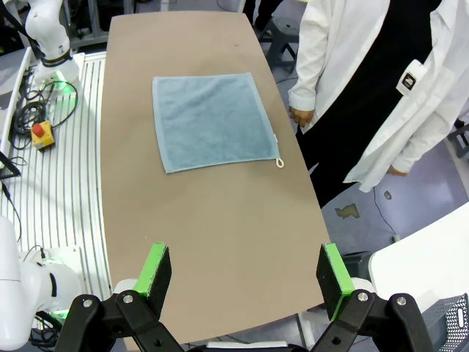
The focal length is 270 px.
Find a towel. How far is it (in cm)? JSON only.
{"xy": [211, 119], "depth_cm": 78.5}
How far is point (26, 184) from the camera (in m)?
0.70
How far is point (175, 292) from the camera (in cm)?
58.2
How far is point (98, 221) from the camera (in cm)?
72.9
